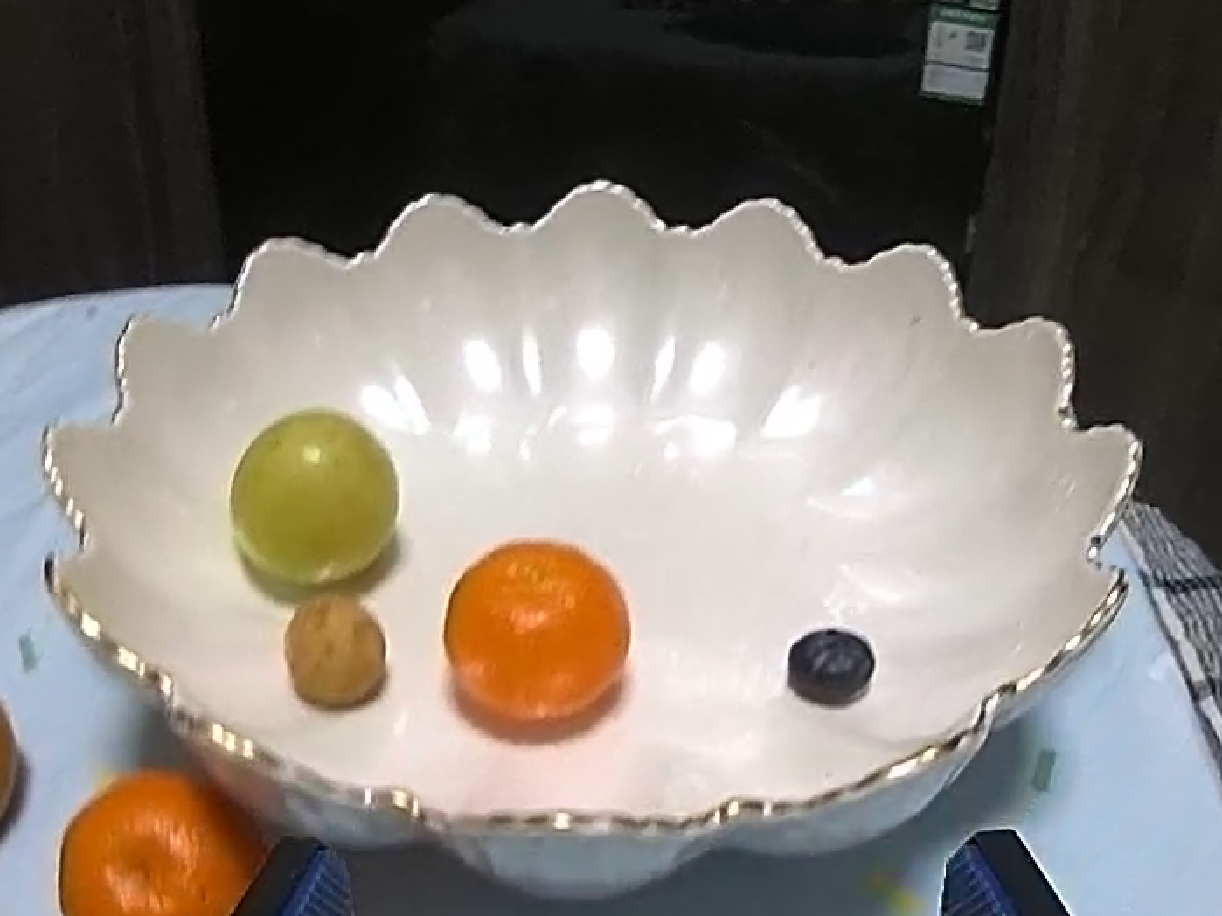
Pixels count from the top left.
(1) For someone standing across from the camera and looking straight back at it, is the green grape at pixel (x=313, y=486) to the left or right of the small orange at pixel (x=537, y=619)?
Solution: right
(2) If this image were shown on a transparent display and viewed from its back, is the green grape at pixel (x=313, y=486) to the left or right of the small orange at pixel (x=537, y=619)?
Solution: right
